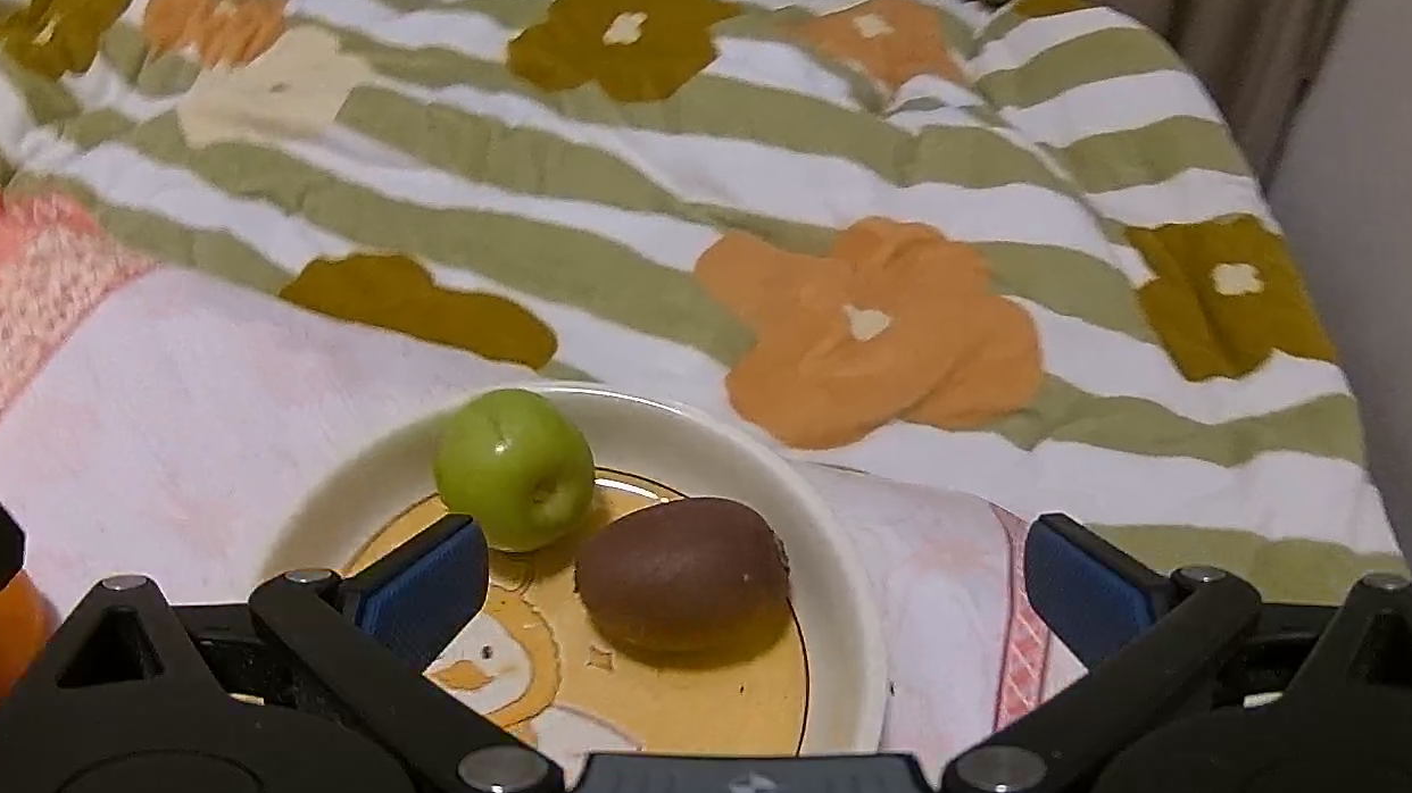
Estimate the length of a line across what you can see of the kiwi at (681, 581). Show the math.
Real span ≈ 6.6 cm
Endpoints: (574, 581), (790, 581)
Apparent span = 790 − 574 = 216 px
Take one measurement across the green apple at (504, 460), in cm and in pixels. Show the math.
Real span ≈ 5.6 cm
Endpoints: (454, 413), (577, 529)
Apparent span = √((577 − 454)² + (529 − 413)²) = 169 px
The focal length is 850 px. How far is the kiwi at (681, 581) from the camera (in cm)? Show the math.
Distance = focal length × real span / apparent span = 850 × 6.6 / 216 = 26.0 cm
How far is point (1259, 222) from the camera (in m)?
0.78
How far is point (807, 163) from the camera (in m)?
0.76
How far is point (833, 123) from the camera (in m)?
0.78
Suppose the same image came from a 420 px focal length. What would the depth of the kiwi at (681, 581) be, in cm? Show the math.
Distance = focal length × real span / apparent span = 420 × 6.6 / 216 = 12.8 cm
